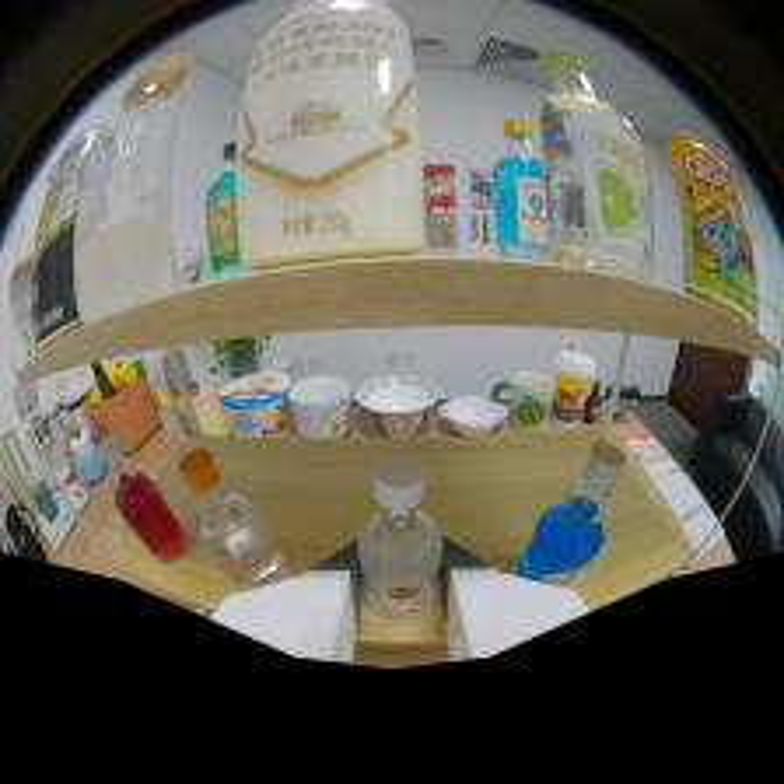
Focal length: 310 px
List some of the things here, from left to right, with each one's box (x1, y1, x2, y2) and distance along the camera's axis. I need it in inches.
1. clear bottle with orange cap: [178, 448, 287, 588], 4.8 in
2. blue liquid bottle: [206, 144, 245, 280], 5.5 in
3. instant noodle cup: [220, 374, 290, 438], 19.5 in
4. white patterned bowl: [354, 374, 441, 438], 22.2 in
5. white patterned bowl: [438, 396, 508, 438], 22.6 in
6. green and white mug: [490, 371, 553, 430], 21.0 in
7. blue liquid bottle: [494, 119, 546, 259], 4.9 in
8. blue liquid bottle: [514, 441, 626, 584], 4.4 in
9. instant noodle cup: [553, 346, 595, 424], 19.9 in

